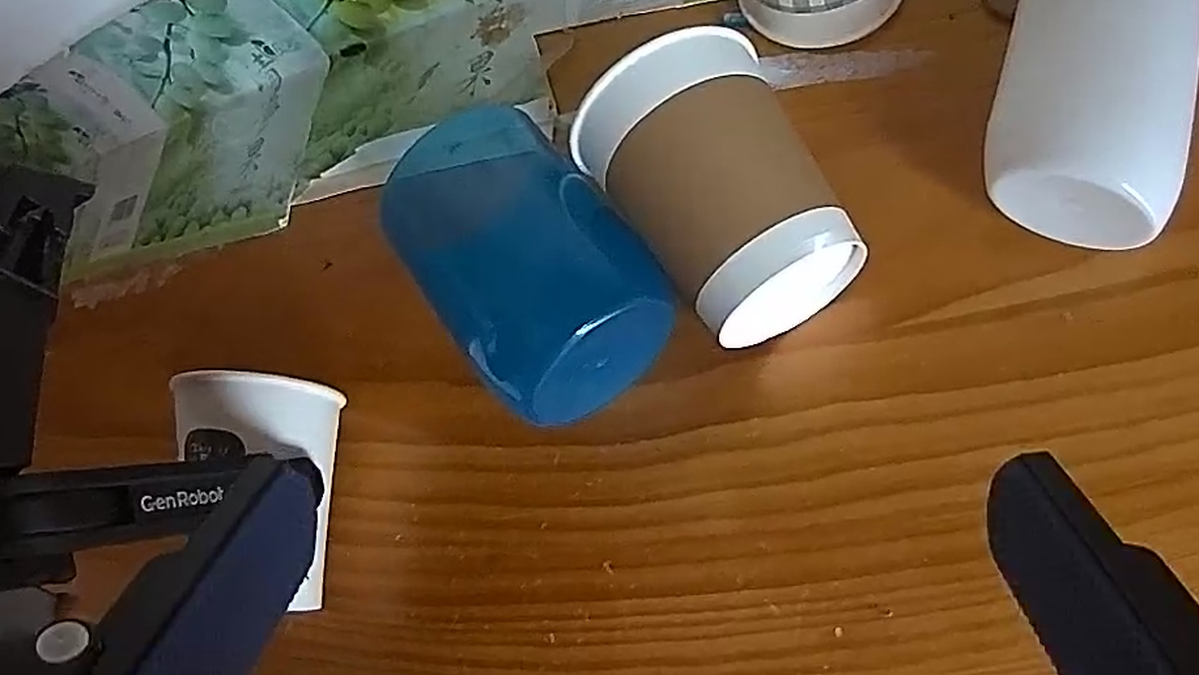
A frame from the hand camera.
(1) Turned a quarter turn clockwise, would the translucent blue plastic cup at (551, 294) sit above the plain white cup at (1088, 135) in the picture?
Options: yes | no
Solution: yes
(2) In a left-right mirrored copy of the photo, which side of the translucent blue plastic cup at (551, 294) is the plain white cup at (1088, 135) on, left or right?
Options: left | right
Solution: left
